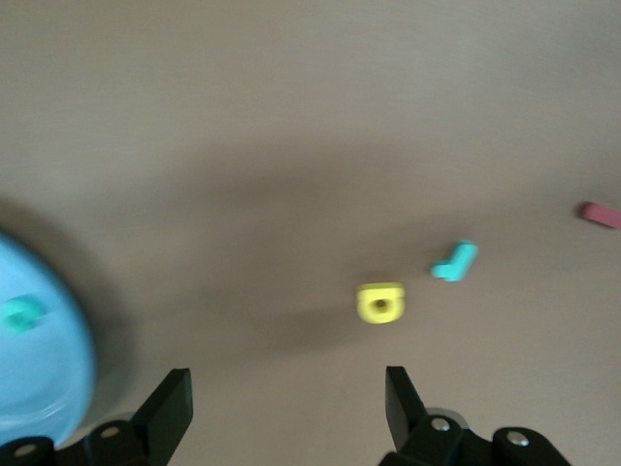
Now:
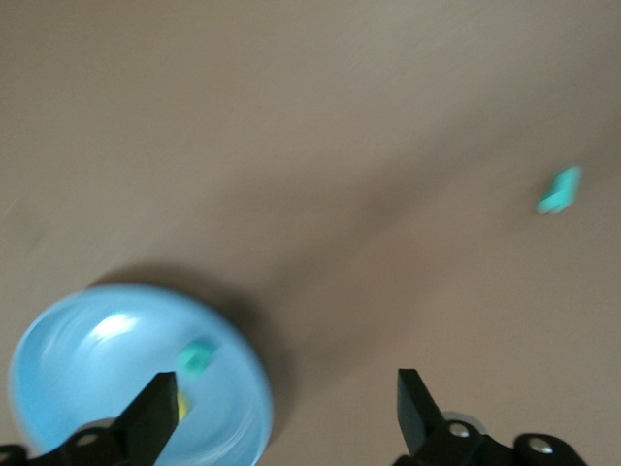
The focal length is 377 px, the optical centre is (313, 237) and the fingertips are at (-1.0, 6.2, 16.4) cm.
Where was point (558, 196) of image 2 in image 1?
[451, 268]
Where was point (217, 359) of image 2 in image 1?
[46, 324]
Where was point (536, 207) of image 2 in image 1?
[430, 269]
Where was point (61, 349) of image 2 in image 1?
out of view
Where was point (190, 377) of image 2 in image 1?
[9, 332]
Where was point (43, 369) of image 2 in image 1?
out of view
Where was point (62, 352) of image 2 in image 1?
out of view
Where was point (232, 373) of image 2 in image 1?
[59, 343]
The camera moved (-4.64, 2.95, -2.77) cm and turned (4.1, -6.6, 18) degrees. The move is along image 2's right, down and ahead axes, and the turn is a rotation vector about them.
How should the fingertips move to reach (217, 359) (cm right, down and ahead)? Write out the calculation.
Same point in image 1: (46, 324)
Lens distortion: small
Without the rotation = (46, 324) rotated by (-4.1, 6.6, -18) degrees = (141, 415)
Shift in x = 141 - 217 = -76 px
Pixels from centre = 141 - 313 = -172 px
Depth = (focal length * move right - pixels from centre * move ahead) / shift = (377 * (-4.64) - (-172) * (-2.77)) / (-76) = (-1749.28 - 476.44) / (-76) = -2225.72 / (-76) = 29.3 cm
Right of the camera = (x - centre x) * depth / focal length = (217 - 313) * 29.3 / 377 = -7.5 cm
Down from the camera = (y - centre y) * depth / focal length = (359 - 237) * 29.3 / 377 = 9.5 cm
From the fingertips = (right, down, depth) - fingertips = (-7.5, 9.5, 29.3) - (-1.0, 6.2, 16.4) = (-6.5, 3.3, 12.9) cm
Between the fingers? no
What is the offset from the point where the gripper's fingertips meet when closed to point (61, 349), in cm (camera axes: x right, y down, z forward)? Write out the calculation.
Same point in image 1: out of view, so can't triangulate
Depth by eye ≈ 28.9 cm
Right of the camera ≈ -19.5 cm
Down from the camera ≈ 8.7 cm
From the fingertips = (right, down, depth) - fingertips = (-19.5, 8.7, 28.9) - (-1.0, 6.2, 16.4) = (-18.5, 2.5, 12.5) cm
Between the fingers? no
